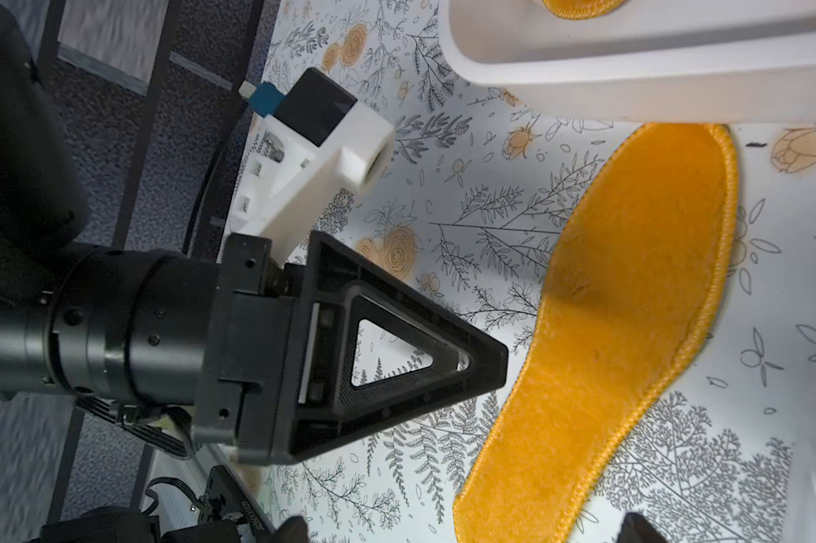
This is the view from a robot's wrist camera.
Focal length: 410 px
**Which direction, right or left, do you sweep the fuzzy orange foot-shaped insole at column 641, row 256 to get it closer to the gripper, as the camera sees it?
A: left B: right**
A

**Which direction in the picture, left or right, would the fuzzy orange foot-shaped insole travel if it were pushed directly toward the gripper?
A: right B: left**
B

